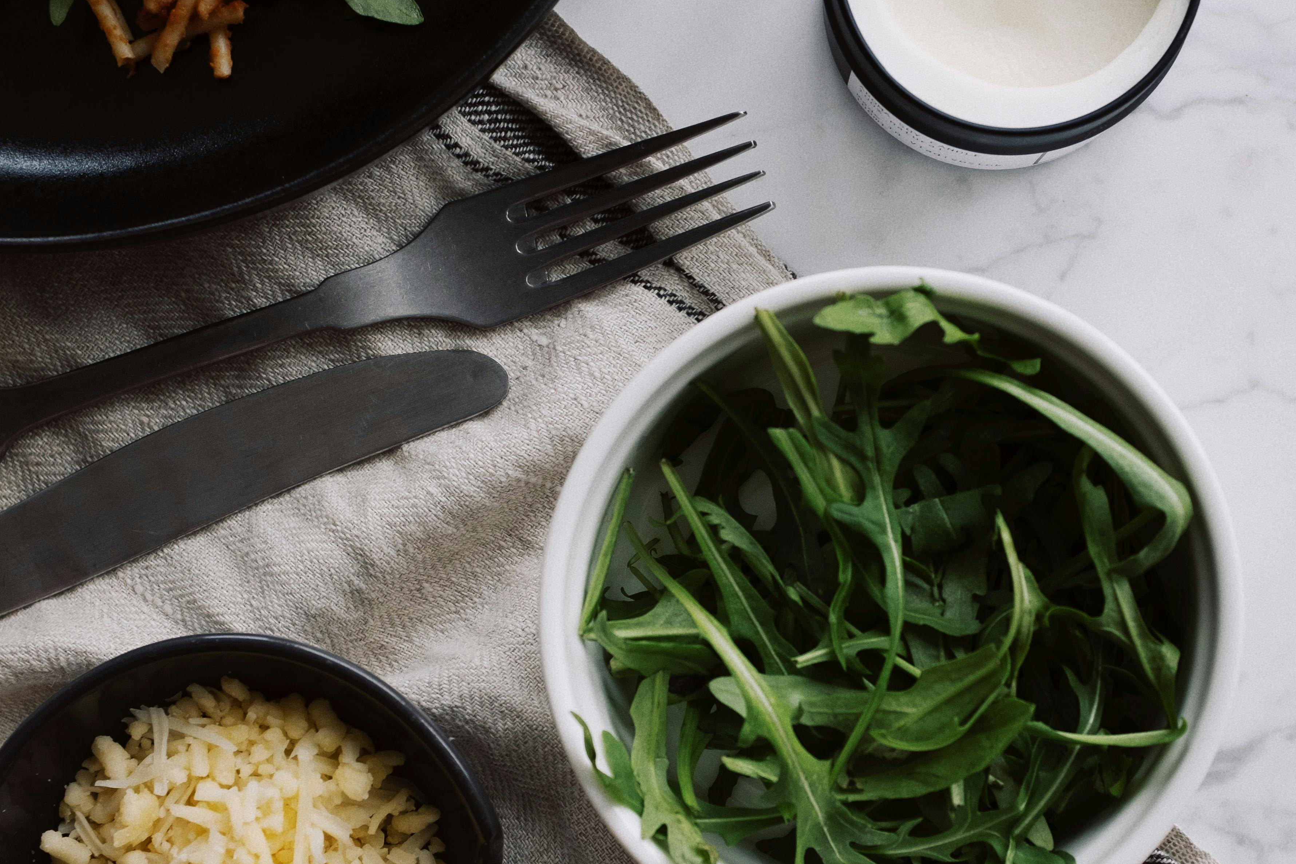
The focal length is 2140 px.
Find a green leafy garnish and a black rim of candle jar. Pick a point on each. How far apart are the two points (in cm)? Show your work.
Green leafy garnish: at (887, 611), depth ≈ 39.4 cm
Black rim of candle jar: at (928, 113), depth ≈ 41.9 cm
Difference in the image plane ≈ 9.7 cm
Depth difference = 41.9 − 39.4 = 2.5 cm
Straight-line distance = √(difference in the image plane² + depth difference²) = √(9.7² + 2.5²) = 10.0 cm
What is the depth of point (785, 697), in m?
0.392
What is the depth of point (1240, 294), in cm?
45.4
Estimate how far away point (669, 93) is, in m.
0.451
